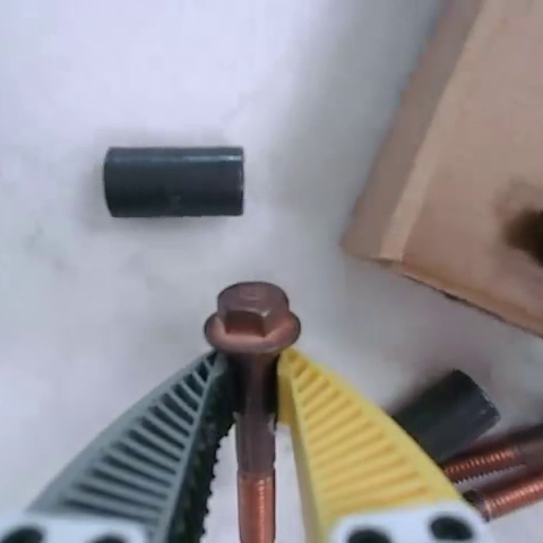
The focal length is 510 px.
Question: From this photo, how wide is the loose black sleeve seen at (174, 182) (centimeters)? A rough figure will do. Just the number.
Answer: 2

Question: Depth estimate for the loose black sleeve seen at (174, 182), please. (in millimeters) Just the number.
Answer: 130

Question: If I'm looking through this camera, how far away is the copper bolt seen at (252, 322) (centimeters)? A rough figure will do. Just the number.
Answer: 11

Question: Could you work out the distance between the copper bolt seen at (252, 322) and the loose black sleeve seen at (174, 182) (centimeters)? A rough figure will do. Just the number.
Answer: 4

